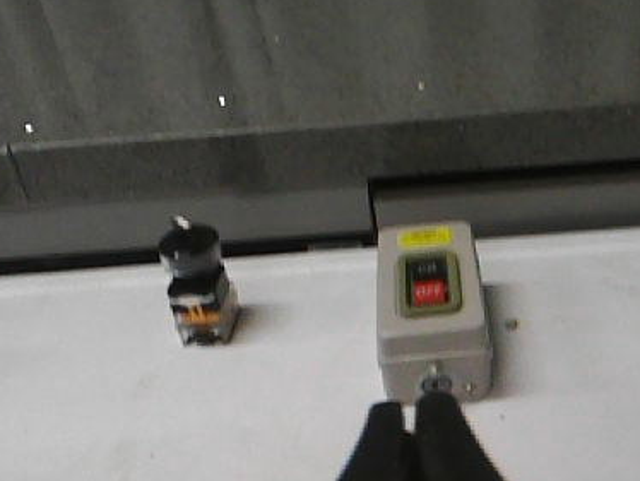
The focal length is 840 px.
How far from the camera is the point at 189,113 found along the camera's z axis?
571 mm

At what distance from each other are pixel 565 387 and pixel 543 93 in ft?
0.635

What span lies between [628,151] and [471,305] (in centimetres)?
17.0

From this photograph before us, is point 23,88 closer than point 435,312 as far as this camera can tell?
No

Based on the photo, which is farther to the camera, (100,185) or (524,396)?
(100,185)

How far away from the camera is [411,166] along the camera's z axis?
536 millimetres

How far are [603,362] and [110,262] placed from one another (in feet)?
1.130

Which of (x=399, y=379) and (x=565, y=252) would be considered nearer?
(x=399, y=379)

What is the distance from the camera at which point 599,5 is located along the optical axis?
0.658m

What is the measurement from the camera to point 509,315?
0.496 m

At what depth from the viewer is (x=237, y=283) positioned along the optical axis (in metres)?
0.565

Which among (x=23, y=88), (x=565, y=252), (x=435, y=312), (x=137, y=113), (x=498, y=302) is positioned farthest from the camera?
(x=23, y=88)

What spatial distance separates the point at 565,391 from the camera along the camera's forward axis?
17.15 inches

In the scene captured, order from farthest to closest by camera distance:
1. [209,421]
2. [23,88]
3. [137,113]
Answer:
[23,88] → [137,113] → [209,421]

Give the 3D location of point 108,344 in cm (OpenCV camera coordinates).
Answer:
(-12.7, 6.3, 52.9)

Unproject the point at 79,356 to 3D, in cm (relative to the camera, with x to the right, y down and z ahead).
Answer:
(-14.2, 6.9, 52.3)

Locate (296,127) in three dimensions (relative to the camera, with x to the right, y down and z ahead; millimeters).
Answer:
(-14, -71, 532)

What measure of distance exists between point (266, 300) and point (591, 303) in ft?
0.665

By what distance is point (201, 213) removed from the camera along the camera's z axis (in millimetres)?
582

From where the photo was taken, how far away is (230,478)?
424mm

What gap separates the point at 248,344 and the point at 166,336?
5.4cm

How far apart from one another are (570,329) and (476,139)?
0.132 metres

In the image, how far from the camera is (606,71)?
54.4cm
